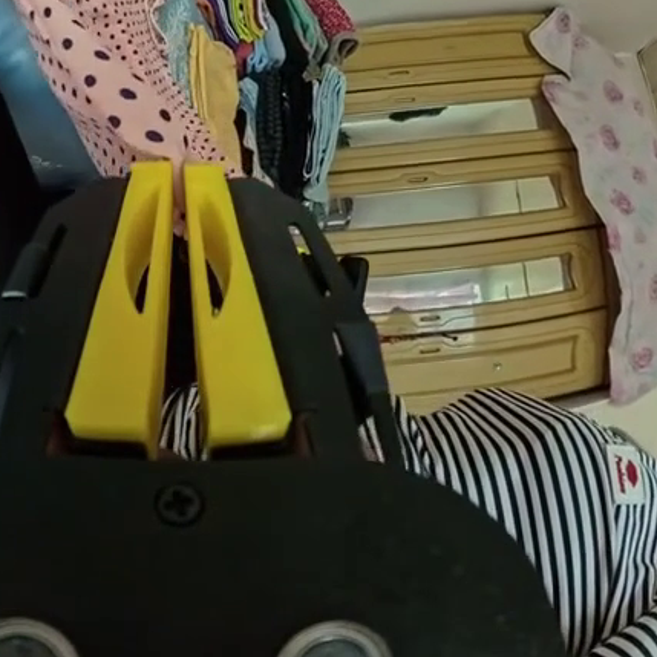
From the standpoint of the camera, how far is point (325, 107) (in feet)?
4.474

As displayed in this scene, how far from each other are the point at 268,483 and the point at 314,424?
0.015 metres

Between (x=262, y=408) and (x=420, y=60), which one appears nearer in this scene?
(x=262, y=408)

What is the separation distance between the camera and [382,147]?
6.787 ft

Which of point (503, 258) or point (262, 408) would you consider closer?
point (262, 408)

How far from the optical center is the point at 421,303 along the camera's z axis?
2.158m

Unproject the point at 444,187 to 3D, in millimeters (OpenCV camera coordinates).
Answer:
(605, -652, 2095)

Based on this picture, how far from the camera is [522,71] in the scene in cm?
199.5

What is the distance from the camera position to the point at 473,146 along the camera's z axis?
6.770ft

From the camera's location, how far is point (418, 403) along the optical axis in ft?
7.062

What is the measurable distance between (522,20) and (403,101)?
3.064ft

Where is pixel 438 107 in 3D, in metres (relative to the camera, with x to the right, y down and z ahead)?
(0.624, -1.053, 2.027)

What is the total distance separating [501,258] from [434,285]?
1.204ft

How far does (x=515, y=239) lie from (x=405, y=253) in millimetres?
576

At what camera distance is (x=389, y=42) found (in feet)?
6.478

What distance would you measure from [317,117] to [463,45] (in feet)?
4.047

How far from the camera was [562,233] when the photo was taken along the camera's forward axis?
2.134 meters

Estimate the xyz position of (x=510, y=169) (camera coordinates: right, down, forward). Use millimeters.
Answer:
(970, -719, 2077)

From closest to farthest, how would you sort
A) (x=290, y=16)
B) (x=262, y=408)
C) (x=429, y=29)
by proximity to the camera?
(x=262, y=408), (x=290, y=16), (x=429, y=29)

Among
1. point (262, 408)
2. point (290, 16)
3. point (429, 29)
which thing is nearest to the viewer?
point (262, 408)

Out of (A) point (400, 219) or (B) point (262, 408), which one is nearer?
(B) point (262, 408)

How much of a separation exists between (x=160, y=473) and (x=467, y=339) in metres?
2.199

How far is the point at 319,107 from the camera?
138.1 centimetres
